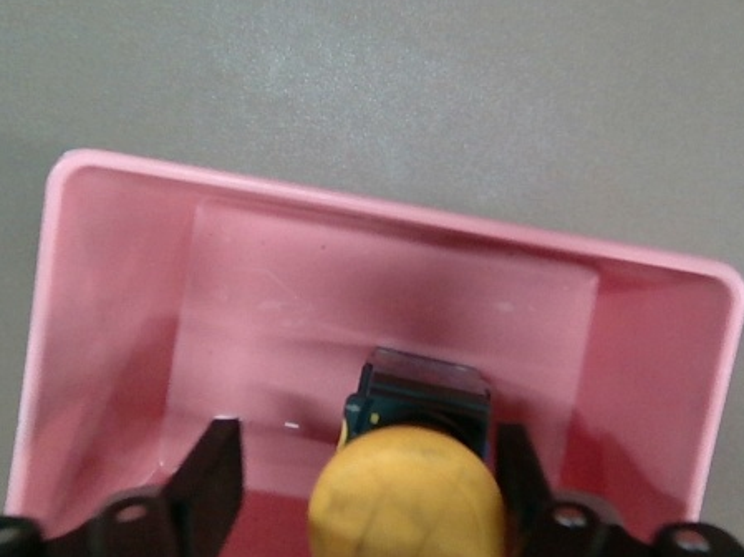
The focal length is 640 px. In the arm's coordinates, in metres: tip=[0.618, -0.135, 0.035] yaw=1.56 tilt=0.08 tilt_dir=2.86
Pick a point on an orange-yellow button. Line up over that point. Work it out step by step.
Orange-yellow button: pixel (408, 518)
Going straight down, the gripper lands at: (372, 454)
Error right in the picture ≈ 0.008 m
Error up in the picture ≈ 0.005 m, after correcting for the viewing angle (in raw pixels, the point is below the landing spot)
Picture right, in the arm's axes = (cos(yaw), sin(yaw)) = (cos(1.56), sin(1.56)) = (0.011, 1.000)
Picture up, in the arm's axes = (-sin(yaw), cos(yaw)) = (-1.000, 0.011)
Move = error right · picture right + error up · picture up = 0.008 · (0.011, 1.000) + 0.005 · (-1.000, 0.011) = (-0.005, 0.008) m
New position = tip + move = (0.618, -0.135) + (-0.005, 0.008) = (0.613, -0.127) m
Length of the move = √((-0.005)² + 0.008²) = 0.009 m
Lined up before the move (within 0.02 m)? 0.009 < 0.02, so yes
